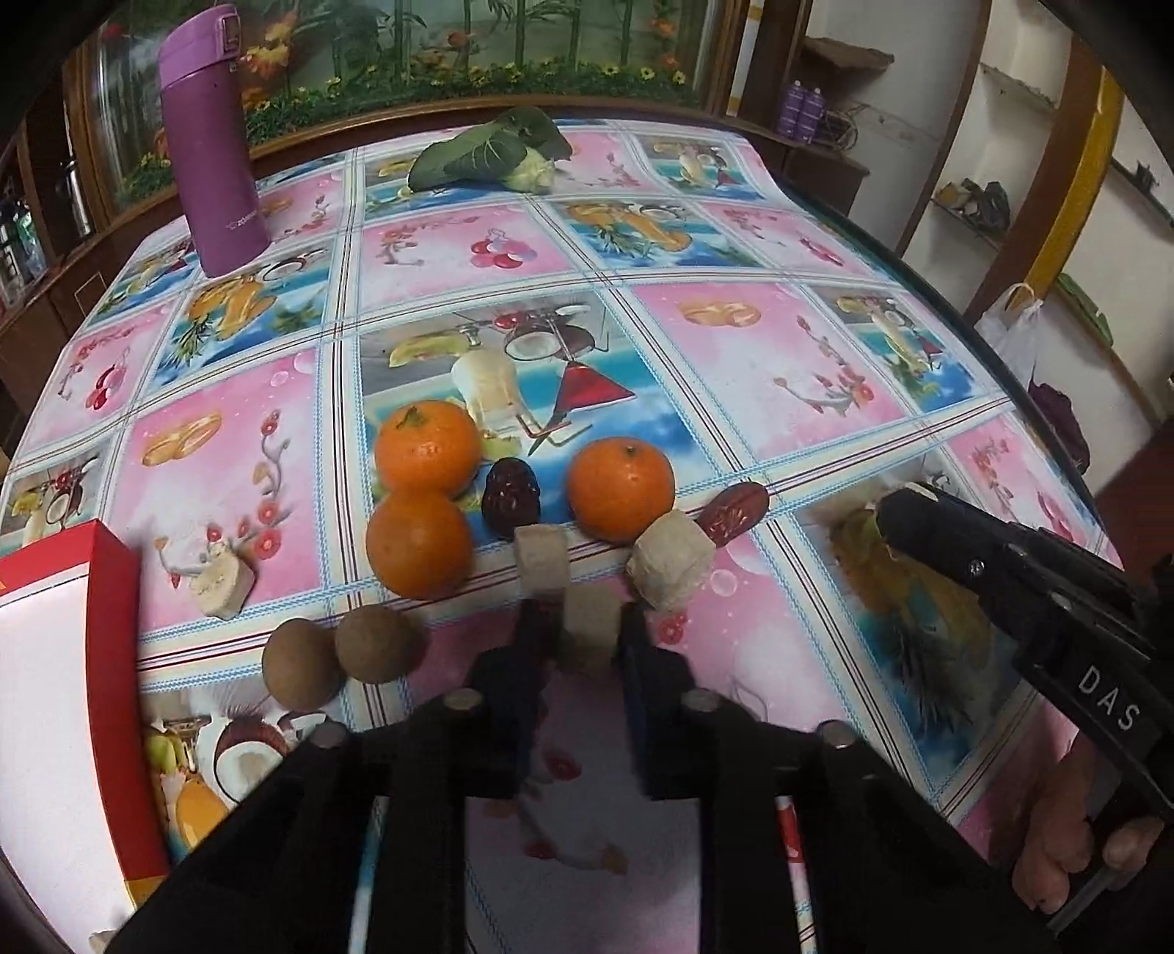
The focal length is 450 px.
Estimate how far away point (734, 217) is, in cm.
34.0
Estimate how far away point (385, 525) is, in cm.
11.5
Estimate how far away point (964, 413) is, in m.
0.226
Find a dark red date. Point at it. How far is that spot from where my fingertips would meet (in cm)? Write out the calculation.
Where the fingertips would meet: at (581, 615), depth ≈ 13.1 cm
Dark red date: at (739, 505), depth ≈ 14.5 cm
Forward = object depth - fingertip depth = 14.5 - 13.1 = 1.4 cm
Right of the fingertips ≈ 5.3 cm
Down from the fingertips ≈ -3.2 cm
Straight-line distance = sqrt(forward^2 + right^2 + down^2) = sqrt(1.4^2 + 5.3^2 + (-3.2)^2) = 6.3 cm
